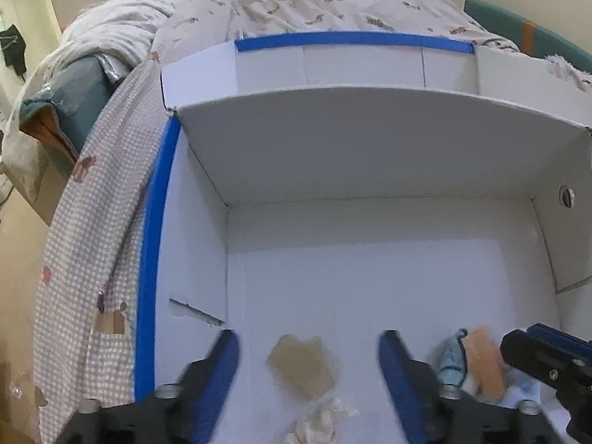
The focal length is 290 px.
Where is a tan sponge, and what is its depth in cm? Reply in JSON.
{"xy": [303, 367], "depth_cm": 20.7}
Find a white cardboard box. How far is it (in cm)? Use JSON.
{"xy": [406, 165], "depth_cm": 21.2}
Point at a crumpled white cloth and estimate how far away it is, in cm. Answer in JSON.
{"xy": [317, 430], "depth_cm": 15.9}
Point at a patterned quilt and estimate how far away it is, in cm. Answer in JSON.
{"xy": [92, 268], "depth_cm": 25.9}
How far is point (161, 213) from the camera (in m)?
0.134
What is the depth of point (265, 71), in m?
0.317
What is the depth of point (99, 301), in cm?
24.8
